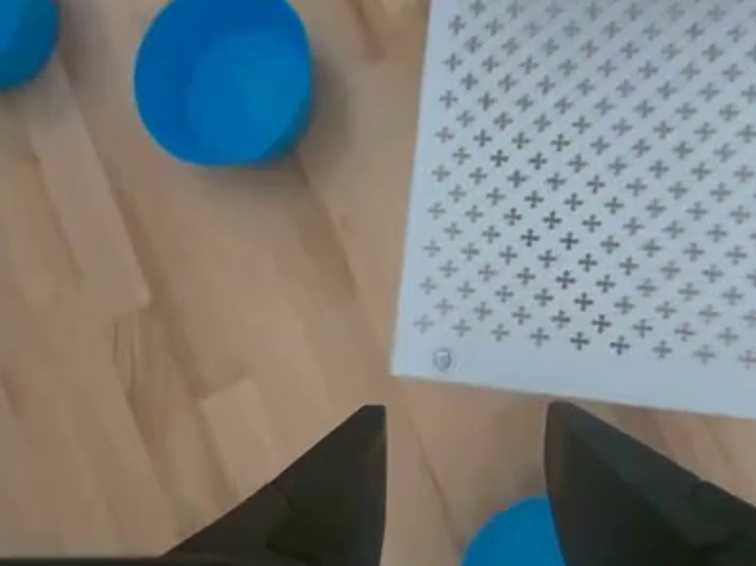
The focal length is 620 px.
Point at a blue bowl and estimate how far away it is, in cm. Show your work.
Position in the image: (222, 58)
Edges: (136, 72), (311, 72)
Apparent span = 311 - 136 = 175 px
Physical span ≈ 11.1 cm
Depth = focal length × physical span / apparent span = 620 × 11.1 / 175 = 39.3 cm
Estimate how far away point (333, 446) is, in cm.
8.5
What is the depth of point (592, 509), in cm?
8.4
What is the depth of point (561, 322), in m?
0.25
